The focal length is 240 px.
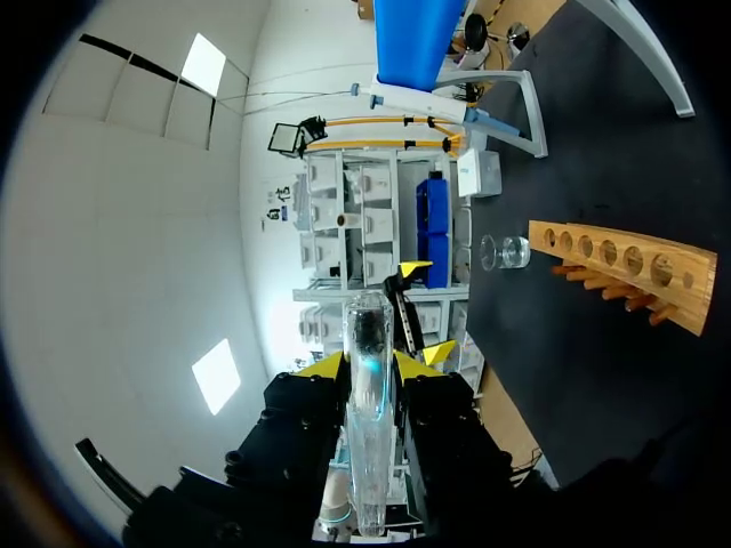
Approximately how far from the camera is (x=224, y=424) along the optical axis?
1775 millimetres

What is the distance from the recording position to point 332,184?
179.5 cm

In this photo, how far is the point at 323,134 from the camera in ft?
6.19

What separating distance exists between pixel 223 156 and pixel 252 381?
8.565 feet

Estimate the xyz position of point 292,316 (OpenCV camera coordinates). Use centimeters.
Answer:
(-87.8, 56.3, 260.4)

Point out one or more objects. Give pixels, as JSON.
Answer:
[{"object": "glass", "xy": [368, 434]}]

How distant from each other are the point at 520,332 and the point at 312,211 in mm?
1743

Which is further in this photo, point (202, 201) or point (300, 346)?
point (300, 346)

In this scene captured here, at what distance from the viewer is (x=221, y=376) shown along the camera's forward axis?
1864 millimetres

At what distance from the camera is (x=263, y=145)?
223.2 cm

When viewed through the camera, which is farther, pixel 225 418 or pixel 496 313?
pixel 225 418

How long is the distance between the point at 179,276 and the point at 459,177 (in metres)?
2.05

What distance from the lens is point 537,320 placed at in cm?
34.5

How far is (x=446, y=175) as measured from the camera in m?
1.73

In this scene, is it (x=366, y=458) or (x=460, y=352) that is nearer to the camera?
(x=366, y=458)

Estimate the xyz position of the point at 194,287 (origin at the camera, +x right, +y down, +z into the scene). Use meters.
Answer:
(-1.535, 0.175, 1.699)

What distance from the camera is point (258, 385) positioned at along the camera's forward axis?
8.552 ft

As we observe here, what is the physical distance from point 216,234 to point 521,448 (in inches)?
128.29
